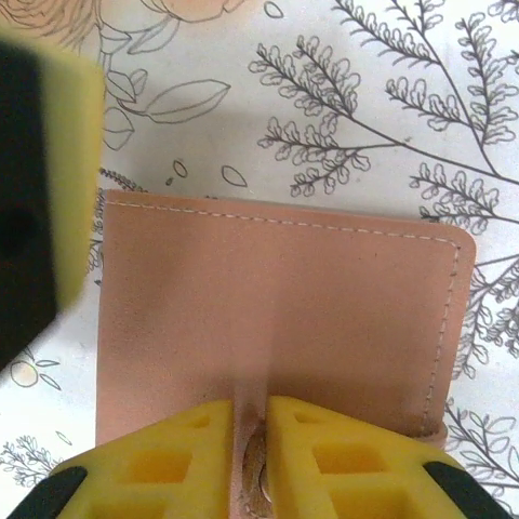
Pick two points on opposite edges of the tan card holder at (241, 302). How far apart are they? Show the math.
True size ≈ 8.3 cm
Opposite edges: (99, 316), (458, 333)
Size in the image = sqrt((458 - 99)^2 + (333 - 316)^2) = 359 px
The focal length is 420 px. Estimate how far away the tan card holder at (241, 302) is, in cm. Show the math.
Distance = focal length * true size / size in the image = 420 * 8.3 / 359 = 9.7 cm
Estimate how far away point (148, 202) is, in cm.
9.9
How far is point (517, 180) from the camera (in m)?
0.088
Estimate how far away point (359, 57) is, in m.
0.090
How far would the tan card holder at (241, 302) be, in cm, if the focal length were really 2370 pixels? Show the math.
Distance = focal length * true size / size in the image = 2370 * 8.3 / 359 = 54.8 cm
